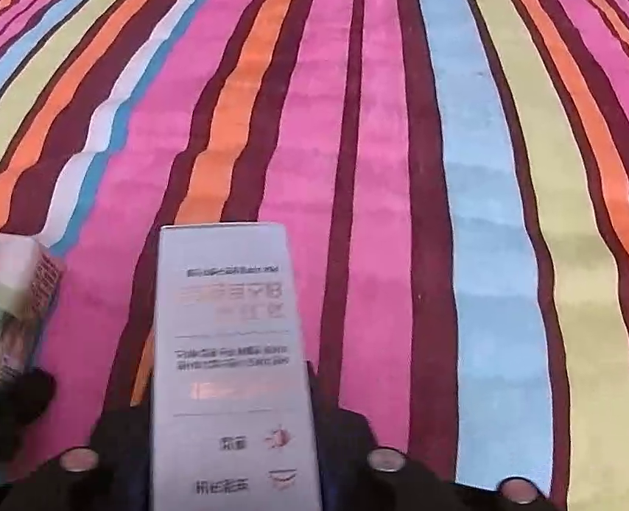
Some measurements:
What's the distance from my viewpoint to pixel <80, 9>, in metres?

Approximately 0.262 m

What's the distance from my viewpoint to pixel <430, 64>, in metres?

Approximately 0.207 m

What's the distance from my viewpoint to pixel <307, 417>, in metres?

Approximately 0.089 m

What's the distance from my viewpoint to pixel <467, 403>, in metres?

Approximately 0.121 m

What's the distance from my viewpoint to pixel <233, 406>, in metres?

Approximately 0.088 m

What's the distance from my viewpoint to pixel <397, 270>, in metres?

Approximately 0.145 m

